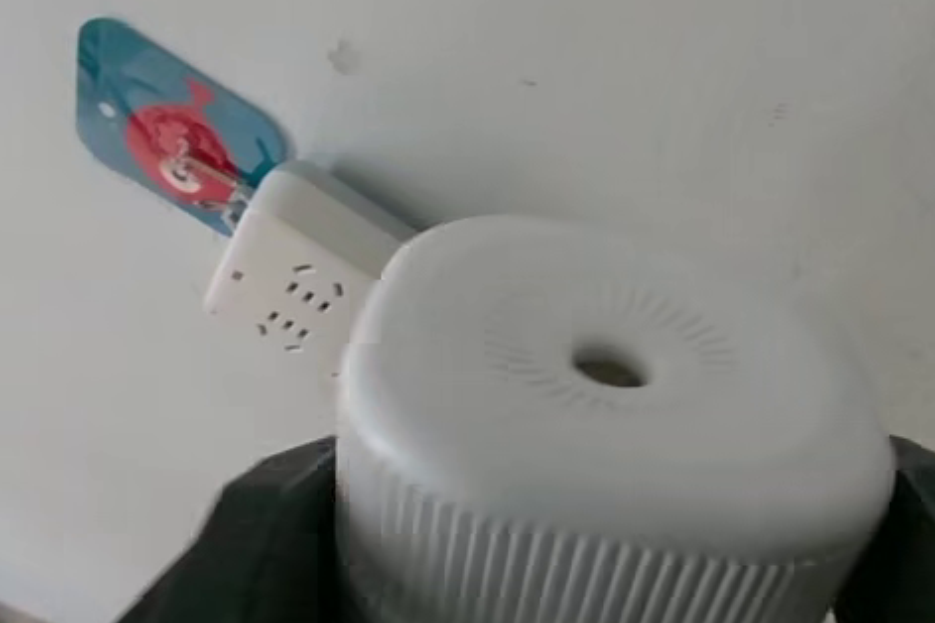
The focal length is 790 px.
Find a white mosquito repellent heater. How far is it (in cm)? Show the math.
Position in the image: (616, 469)
Edge pixels: (338, 456), (856, 556)
Apparent span = √((856 − 338)² + (556 − 456)²) = 528 px
Physical span ≈ 5.0 cm
Distance from the camera = focal length × physical span / apparent span = 790 × 5.0 / 528 = 7.5 cm
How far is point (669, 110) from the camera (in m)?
0.231
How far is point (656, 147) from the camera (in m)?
0.243
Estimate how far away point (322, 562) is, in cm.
8.1
